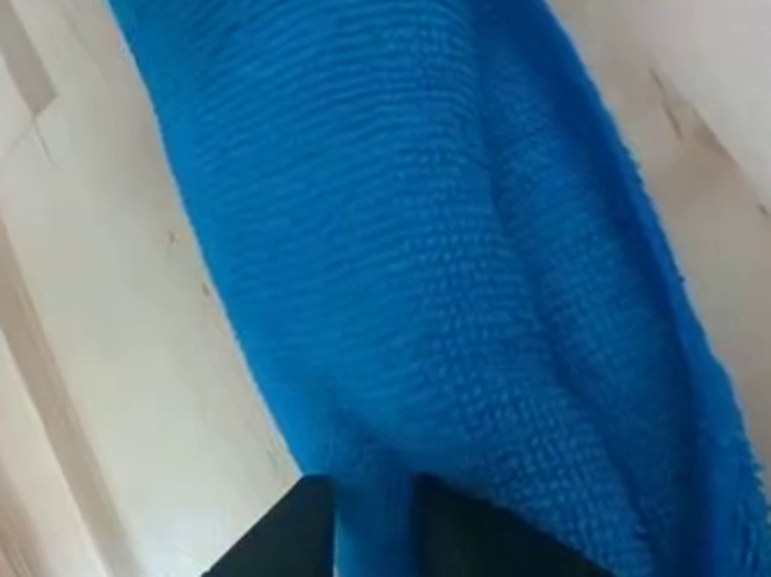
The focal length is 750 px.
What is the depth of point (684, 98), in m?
0.09
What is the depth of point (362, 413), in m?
0.10
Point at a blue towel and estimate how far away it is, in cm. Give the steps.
Location: (445, 272)
Opposite edges: (254, 374), (655, 225)
Size in the image = √((655 - 254)² + (374 - 225)²) = 428 px
Actual size ≈ 5.7 cm
Distance = focal length × actual size / size in the image = 750 × 5.7 / 428 = 10.0 cm
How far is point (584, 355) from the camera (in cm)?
9.3
